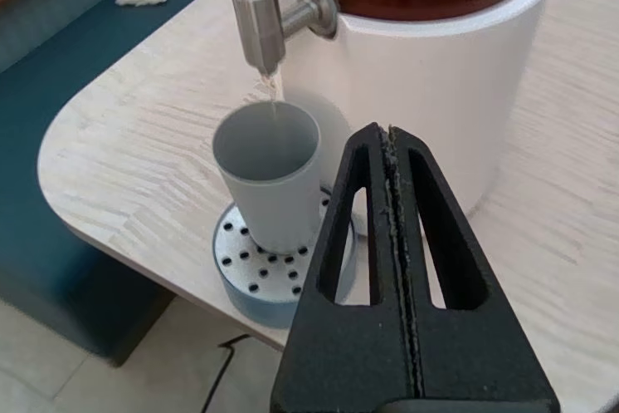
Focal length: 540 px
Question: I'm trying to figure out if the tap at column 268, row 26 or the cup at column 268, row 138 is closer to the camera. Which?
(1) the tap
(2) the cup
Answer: 1

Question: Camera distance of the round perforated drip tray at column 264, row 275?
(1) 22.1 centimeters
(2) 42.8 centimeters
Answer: 2

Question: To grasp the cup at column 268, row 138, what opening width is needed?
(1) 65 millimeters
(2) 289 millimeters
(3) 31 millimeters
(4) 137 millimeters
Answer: 1

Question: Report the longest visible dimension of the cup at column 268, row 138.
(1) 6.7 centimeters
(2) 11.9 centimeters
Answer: 2

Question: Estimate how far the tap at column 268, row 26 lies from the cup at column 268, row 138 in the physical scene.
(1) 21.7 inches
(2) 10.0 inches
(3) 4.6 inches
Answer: 3

